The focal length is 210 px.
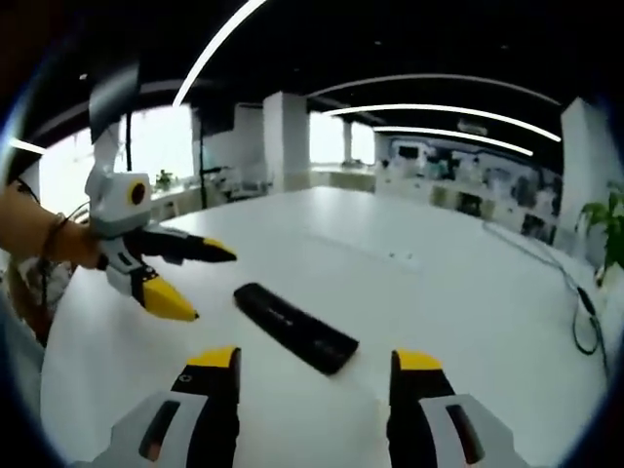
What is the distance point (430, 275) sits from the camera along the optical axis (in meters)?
0.281

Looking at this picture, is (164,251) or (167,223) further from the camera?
(167,223)

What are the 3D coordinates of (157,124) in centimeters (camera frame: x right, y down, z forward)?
(-254.7, -207.1, 217.6)

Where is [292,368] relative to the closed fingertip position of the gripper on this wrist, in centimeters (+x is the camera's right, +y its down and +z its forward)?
(-2.9, 4.5, 2.7)

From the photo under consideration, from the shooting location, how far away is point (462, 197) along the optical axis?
7.346 feet

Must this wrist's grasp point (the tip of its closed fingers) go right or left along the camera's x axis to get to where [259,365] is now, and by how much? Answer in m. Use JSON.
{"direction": "left", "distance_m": 0.057}

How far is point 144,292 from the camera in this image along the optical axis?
0.119 meters

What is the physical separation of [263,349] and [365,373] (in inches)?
3.67

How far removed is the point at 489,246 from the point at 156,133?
3.973 m

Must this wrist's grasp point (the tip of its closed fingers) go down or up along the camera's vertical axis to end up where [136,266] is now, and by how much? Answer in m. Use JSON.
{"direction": "up", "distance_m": 0.041}

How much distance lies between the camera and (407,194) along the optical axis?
2.390 meters

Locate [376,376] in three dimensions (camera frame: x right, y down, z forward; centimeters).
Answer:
(5.3, 10.5, 14.2)

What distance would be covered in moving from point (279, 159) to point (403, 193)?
7.592 feet

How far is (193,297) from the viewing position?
0.775 feet

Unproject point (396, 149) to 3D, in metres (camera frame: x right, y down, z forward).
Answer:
(1.926, -2.329, 4.081)

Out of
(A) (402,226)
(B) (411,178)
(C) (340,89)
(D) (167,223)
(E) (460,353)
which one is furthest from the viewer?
(C) (340,89)

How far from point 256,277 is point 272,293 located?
6.6cm

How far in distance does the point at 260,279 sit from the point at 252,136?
4123 millimetres

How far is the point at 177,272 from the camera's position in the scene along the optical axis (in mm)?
293

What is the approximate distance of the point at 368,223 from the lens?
511 millimetres

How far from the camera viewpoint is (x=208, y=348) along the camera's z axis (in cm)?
16.6

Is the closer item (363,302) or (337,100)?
(363,302)

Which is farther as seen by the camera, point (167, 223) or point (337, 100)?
point (337, 100)

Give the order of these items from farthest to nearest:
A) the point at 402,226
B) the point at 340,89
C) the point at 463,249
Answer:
the point at 340,89 → the point at 402,226 → the point at 463,249

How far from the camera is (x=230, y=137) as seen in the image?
3.200 m

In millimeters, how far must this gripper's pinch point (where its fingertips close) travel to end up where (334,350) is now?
41

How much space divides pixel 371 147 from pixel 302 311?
5.133 meters
